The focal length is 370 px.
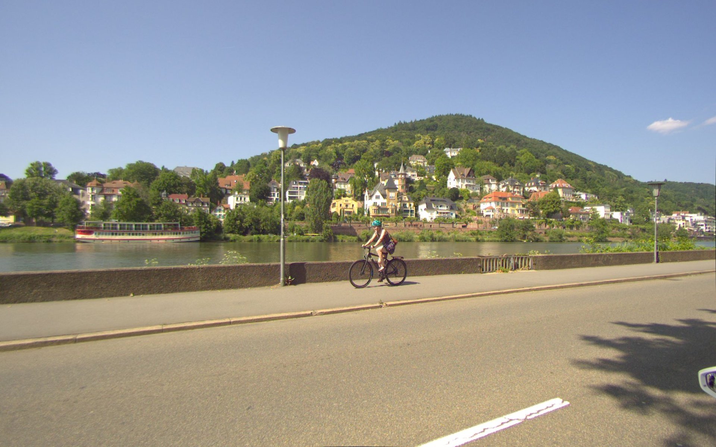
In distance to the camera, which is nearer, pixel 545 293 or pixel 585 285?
pixel 545 293

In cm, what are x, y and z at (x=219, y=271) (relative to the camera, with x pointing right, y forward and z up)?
(-343, 890, -106)

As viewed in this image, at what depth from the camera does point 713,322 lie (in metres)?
6.12

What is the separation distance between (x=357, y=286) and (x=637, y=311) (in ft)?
19.3

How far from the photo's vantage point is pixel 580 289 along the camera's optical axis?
9917 mm

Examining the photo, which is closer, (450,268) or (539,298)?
(539,298)

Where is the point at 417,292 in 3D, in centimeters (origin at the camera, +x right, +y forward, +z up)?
(136, 875, -153)

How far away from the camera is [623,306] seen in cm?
761

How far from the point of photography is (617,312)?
6.93 m

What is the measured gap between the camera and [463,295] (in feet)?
29.0

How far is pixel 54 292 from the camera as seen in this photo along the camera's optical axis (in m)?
7.31

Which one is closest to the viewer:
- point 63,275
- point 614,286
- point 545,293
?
point 63,275

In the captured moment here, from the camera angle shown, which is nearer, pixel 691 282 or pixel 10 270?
pixel 10 270

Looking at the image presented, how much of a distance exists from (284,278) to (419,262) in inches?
180

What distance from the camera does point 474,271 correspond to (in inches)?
513

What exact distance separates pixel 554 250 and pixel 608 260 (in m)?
4.43

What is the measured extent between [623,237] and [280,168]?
23699 mm

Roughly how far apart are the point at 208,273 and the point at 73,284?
2.56 meters

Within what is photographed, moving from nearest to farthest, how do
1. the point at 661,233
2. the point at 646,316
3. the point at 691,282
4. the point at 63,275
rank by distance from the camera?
the point at 646,316 < the point at 63,275 < the point at 691,282 < the point at 661,233

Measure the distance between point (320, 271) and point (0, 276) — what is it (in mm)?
6569

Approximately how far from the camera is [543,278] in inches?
456

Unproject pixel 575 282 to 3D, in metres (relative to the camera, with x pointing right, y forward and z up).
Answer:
(6.64, 11.33, -1.69)

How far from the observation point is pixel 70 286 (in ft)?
24.5
